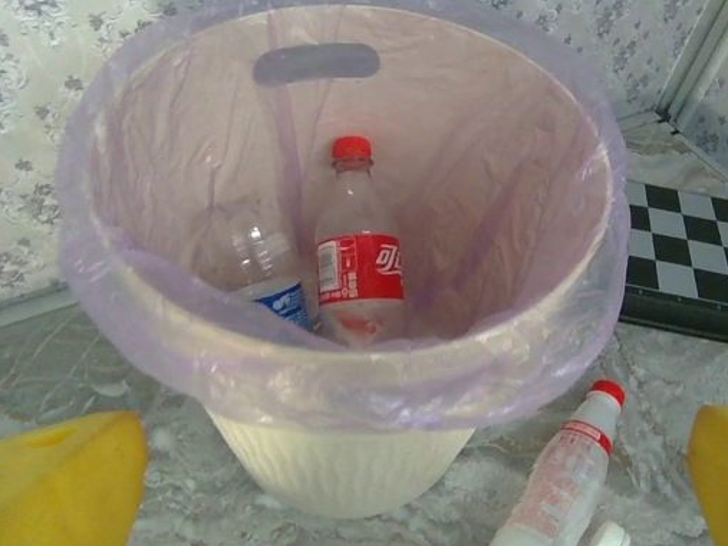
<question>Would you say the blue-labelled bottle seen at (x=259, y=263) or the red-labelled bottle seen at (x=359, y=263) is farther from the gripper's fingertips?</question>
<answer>blue-labelled bottle</answer>
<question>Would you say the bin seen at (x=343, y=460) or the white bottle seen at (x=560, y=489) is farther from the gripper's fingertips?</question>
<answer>white bottle</answer>
